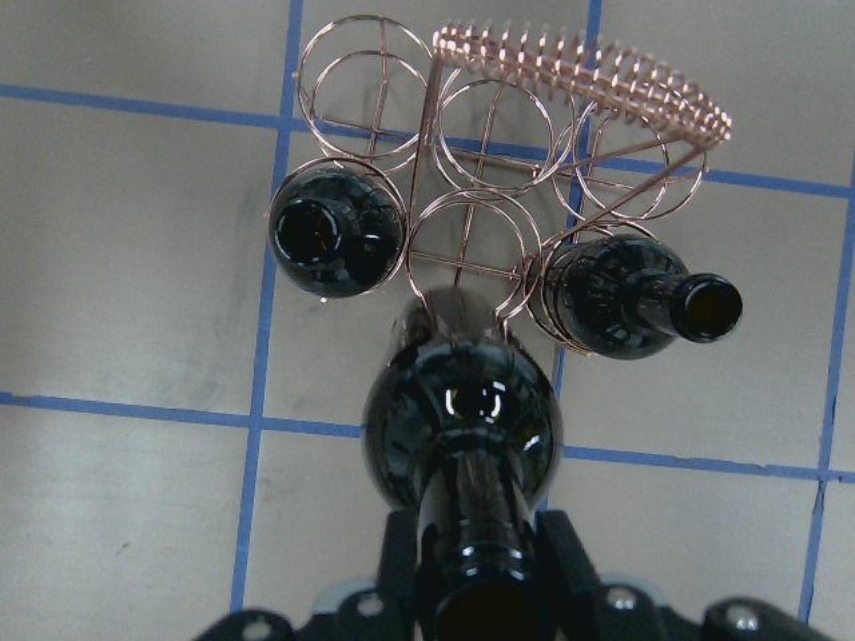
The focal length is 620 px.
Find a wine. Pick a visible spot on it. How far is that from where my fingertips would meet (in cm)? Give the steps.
Where the fingertips would meet: pixel (477, 548), depth ~ 16.0 cm
Wine: pixel (621, 294), depth ~ 32.0 cm
Forward = object depth - fingertip depth = 32.0 - 16.0 = 16.0 cm
Right of the fingertips ~ 8.6 cm
Down from the fingertips ~ -7.2 cm
Total distance = sqrt(forward**2 + right**2 + down**2) = sqrt(16.0**2 + 8.6**2 + (-7.2)**2) = 19.5 cm
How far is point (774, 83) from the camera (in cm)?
50.3
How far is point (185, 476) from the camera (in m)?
0.49
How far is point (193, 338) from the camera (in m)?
0.49
